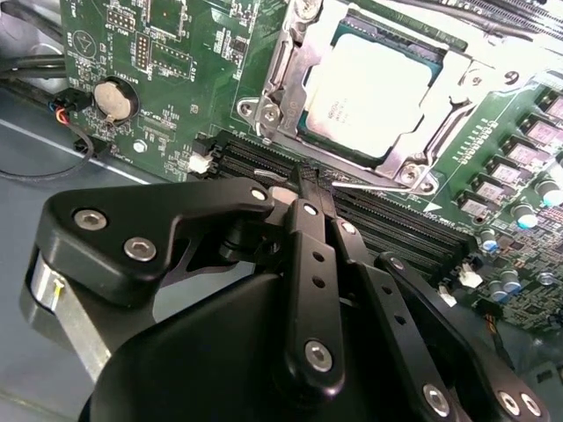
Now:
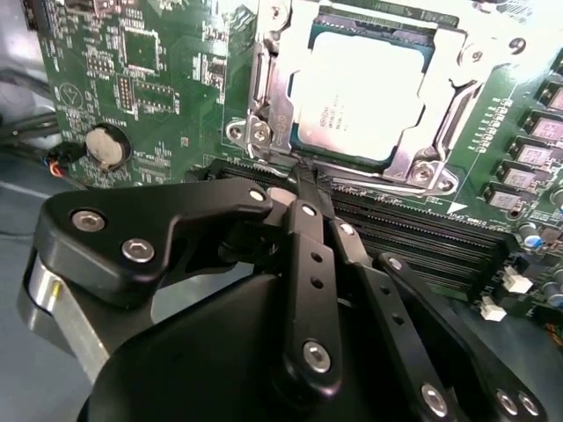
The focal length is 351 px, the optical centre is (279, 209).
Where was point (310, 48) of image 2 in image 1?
[332, 45]
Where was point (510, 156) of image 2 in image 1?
[486, 171]
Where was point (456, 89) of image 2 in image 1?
[454, 106]
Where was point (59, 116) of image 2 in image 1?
[68, 61]
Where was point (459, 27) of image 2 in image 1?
[466, 52]
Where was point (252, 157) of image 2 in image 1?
[259, 135]
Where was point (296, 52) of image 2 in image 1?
[319, 46]
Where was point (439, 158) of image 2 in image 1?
[426, 163]
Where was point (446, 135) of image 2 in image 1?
[437, 145]
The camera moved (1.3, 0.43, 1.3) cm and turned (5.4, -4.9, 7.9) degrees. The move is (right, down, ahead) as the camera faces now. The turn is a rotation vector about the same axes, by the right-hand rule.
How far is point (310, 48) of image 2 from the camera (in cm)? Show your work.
Same point in image 1: (332, 45)
Lens distortion: small
Corrected for the turn = (332, 45) rotated by (-5.4, 4.9, -7.9) degrees = (340, 74)
Parallax in x = 340 − 310 = 30 px
Pixels from centre = 340 − 279 = 61 px
Depth = (focal length × move right − pixels from centre × move ahead) / parallax = (351 × 1.3 − 61 × 1.3) / 30 = (456.3 − 79.3) / 30 = 377 / 30 = 12.6 cm
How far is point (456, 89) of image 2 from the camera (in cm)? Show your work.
Same point in image 1: (454, 106)
Lens distortion: small
Corrected for the turn = (454, 106) rotated by (-5.4, 4.9, -7.9) degrees = (474, 112)
Parallax in y = 112 − 89 = 23 px
Pixels from centre = 112 − 209 = -97 px
Depth = (focal length × move down − pixels from centre × move ahead) / parallax = (351 × 0.43 − (-97) × 1.3) / 23 = (150.93 − (-126.1)) / 23 = 277.03 / 23 = 12.0 cm
